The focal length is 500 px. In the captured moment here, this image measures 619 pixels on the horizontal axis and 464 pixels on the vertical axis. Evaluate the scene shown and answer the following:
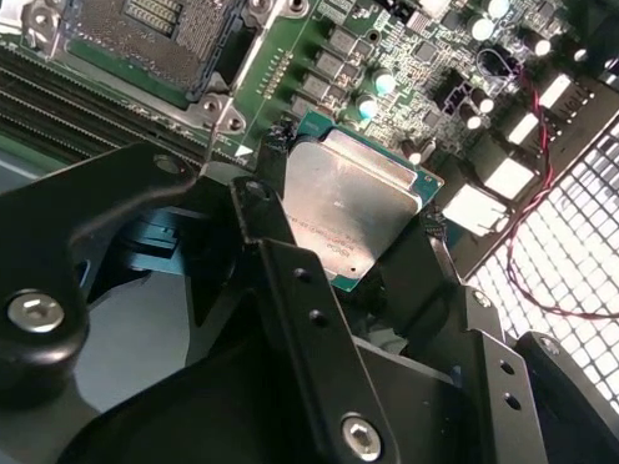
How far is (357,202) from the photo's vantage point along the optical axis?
0.145 metres

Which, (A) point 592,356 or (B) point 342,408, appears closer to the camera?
(B) point 342,408

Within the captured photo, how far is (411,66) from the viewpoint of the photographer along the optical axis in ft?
0.658

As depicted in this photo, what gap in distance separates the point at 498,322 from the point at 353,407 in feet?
0.210

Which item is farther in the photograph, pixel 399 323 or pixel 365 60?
pixel 365 60

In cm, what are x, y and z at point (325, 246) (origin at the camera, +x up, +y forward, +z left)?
(-0.4, 15.6, -0.5)

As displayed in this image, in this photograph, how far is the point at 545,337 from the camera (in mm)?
117

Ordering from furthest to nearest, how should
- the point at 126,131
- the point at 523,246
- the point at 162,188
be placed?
the point at 126,131, the point at 523,246, the point at 162,188

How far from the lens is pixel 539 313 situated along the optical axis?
0.557 ft

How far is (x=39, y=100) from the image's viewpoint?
0.207m

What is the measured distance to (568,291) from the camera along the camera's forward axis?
163mm

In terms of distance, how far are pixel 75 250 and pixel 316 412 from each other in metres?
0.045

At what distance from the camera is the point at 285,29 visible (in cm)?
19.2

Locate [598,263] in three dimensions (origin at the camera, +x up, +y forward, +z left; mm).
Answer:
(-10, 157, -92)

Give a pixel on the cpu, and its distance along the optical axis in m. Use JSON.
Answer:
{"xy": [348, 210], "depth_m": 0.147}

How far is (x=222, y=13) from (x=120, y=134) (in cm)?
7.1

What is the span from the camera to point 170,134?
0.215 metres
